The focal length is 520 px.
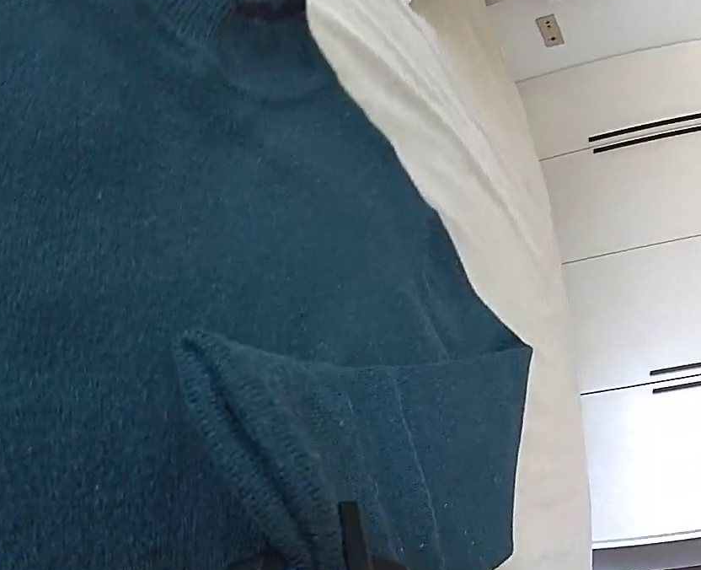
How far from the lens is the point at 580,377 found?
1873 millimetres

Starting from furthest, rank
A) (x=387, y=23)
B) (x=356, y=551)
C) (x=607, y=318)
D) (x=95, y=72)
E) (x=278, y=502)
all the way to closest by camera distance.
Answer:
1. (x=607, y=318)
2. (x=387, y=23)
3. (x=95, y=72)
4. (x=278, y=502)
5. (x=356, y=551)

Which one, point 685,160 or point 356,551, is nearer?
point 356,551

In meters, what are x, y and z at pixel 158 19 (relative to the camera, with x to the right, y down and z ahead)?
(-0.074, -0.112, 0.182)

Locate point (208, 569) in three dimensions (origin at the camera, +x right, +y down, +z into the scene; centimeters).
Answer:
(-4.4, 8.7, 13.8)

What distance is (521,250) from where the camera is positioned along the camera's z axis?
28.19 inches

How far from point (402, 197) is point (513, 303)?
0.306 meters

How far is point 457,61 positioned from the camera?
74.6 cm

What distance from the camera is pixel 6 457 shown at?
9.8 cm

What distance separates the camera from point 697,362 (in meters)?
1.617

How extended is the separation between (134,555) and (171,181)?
4.81 inches

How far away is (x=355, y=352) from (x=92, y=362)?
0.136m

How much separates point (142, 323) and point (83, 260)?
2.7cm

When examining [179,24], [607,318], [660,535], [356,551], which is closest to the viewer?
[356,551]

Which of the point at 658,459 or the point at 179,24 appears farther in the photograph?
the point at 658,459

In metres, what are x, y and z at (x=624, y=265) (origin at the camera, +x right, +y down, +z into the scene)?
(1.125, -0.123, 1.928)

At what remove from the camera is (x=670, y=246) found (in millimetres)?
1834

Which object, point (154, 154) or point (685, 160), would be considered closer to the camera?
point (154, 154)

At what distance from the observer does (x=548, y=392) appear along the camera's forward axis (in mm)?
665

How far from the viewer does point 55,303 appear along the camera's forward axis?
122mm

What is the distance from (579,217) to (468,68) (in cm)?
153.5

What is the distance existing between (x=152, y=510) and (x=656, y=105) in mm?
2627

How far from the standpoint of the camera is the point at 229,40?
0.222 metres
